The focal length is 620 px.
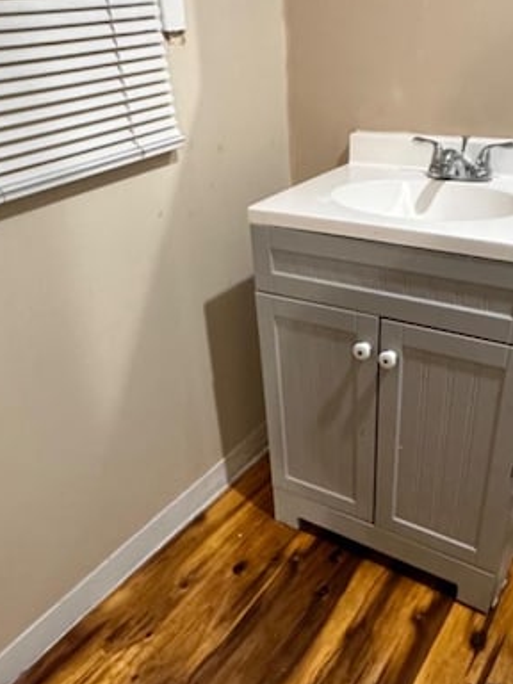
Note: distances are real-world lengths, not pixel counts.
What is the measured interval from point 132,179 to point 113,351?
0.36 meters

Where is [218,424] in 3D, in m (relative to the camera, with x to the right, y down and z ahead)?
(-0.10, 0.24, 1.71)

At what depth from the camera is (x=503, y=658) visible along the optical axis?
3.99 ft

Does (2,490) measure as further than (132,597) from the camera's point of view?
No

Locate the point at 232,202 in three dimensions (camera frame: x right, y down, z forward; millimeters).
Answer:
(-54, -335, 1568)

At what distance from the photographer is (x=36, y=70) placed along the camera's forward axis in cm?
109

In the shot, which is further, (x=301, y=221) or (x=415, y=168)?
(x=415, y=168)

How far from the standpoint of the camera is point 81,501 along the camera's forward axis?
136 centimetres

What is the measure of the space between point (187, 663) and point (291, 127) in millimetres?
1347

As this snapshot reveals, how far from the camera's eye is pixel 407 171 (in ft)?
4.88

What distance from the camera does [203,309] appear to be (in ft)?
5.10

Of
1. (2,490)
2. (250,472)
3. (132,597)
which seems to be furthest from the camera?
(250,472)

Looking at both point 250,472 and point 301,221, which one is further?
point 250,472

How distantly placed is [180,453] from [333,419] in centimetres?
46

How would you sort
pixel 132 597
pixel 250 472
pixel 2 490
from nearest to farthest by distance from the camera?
1. pixel 2 490
2. pixel 132 597
3. pixel 250 472

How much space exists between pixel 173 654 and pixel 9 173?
3.32 ft

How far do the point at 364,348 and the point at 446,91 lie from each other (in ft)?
2.10

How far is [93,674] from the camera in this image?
1.28m

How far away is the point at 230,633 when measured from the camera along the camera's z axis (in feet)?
4.38

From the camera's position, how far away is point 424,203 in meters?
1.42

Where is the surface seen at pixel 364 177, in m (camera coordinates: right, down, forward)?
(0.27, -0.39, 1.52)

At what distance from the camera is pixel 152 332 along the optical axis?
1438mm

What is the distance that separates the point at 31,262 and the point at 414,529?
0.96 m
